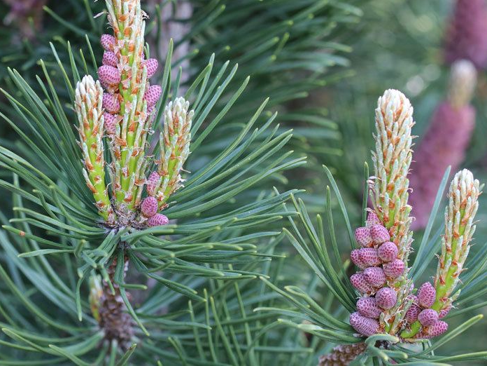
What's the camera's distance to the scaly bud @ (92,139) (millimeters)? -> 319
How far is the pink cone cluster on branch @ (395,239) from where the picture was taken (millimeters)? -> 322
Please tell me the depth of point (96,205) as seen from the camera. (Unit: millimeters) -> 338
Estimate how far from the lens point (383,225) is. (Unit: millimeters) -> 324
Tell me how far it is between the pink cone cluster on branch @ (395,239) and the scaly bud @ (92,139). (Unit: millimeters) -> 101
